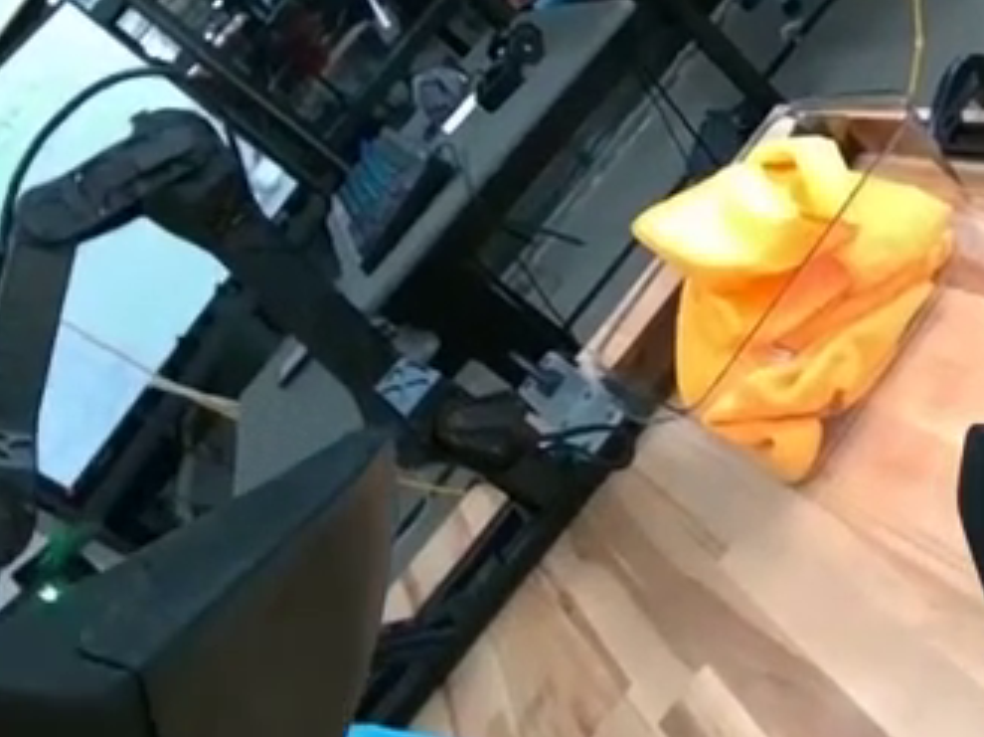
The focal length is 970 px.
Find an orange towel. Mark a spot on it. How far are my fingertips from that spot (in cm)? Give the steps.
Where the fingertips would meet: at (695, 470), depth ≈ 10.9 cm
Orange towel: at (803, 243), depth ≈ 55.8 cm
Forward = object depth − fingertip depth = 55.8 − 10.9 = 44.9 cm
Right of the fingertips ≈ 10.6 cm
Down from the fingertips ≈ -5.4 cm
Straight-line distance = √(forward² + right² + down²) = √(44.9² + 10.6² + (-5.4)²) = 46.4 cm
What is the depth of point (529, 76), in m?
1.196
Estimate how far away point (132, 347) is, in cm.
292.2
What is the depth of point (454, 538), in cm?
86.5
